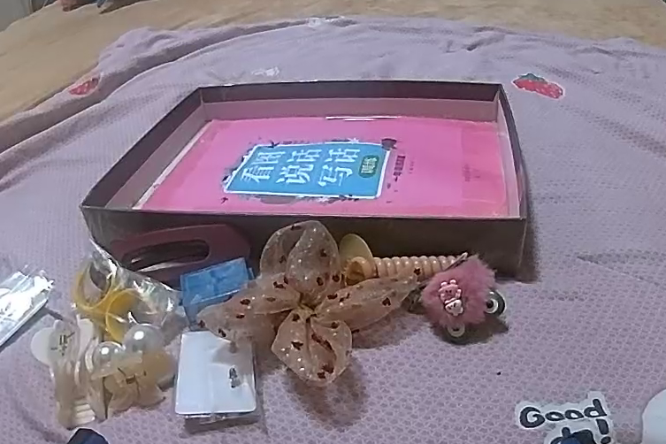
* **width (the pink fluffy clip seen at (458, 298)):** 1.6 inches.
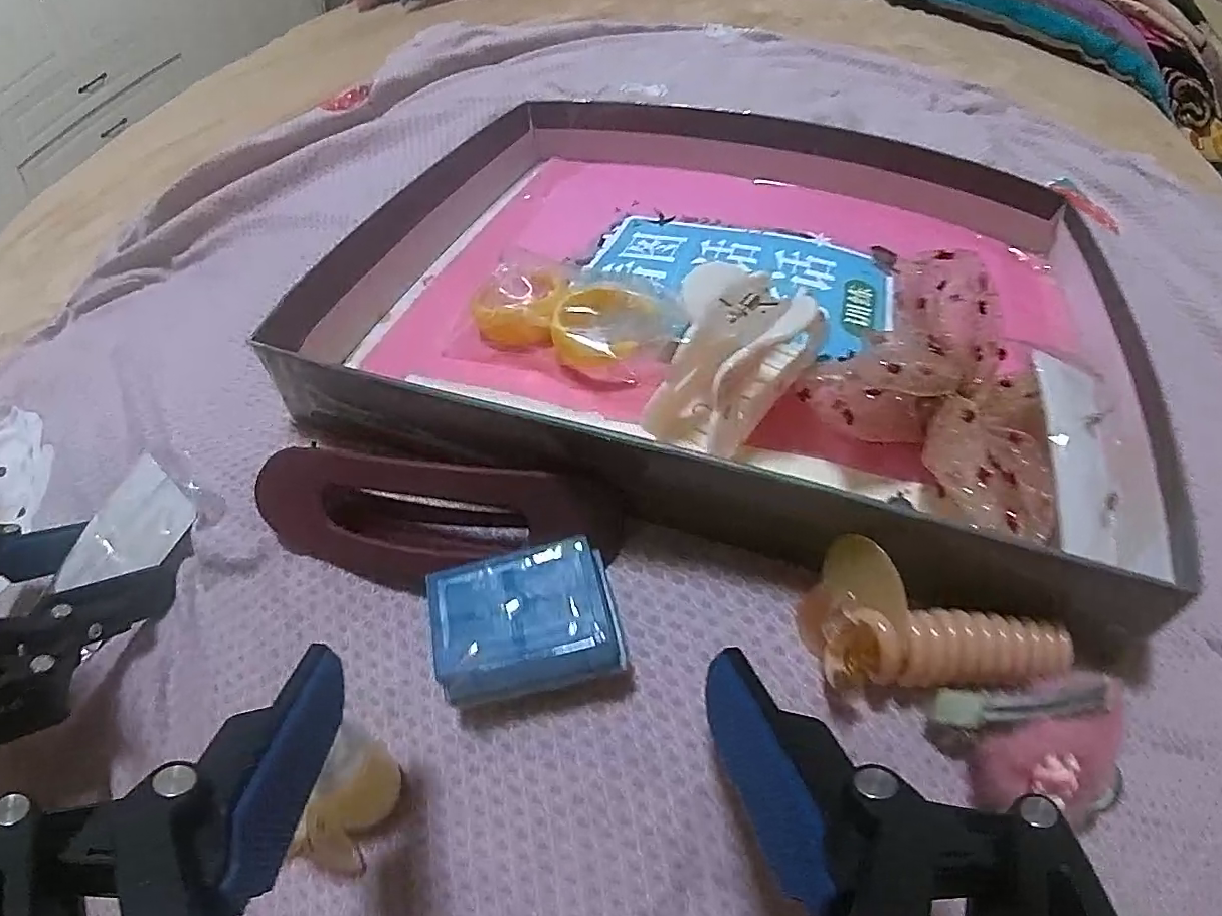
* **width (the small blue box seen at (521, 622)):** 1.7 inches.
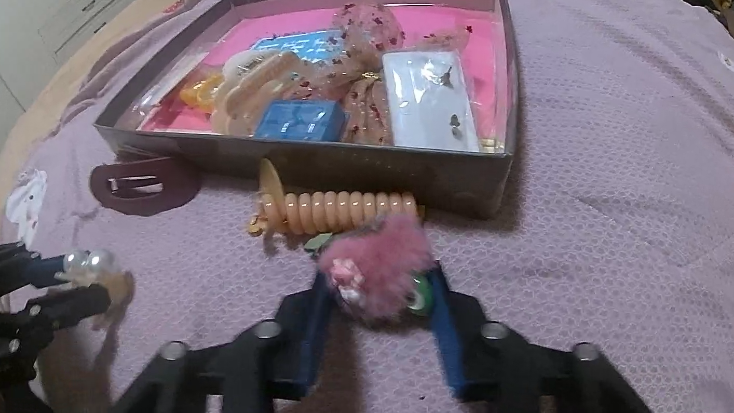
* **width (the fluffy pink clip seen at (372, 265)):** 1.4 inches.
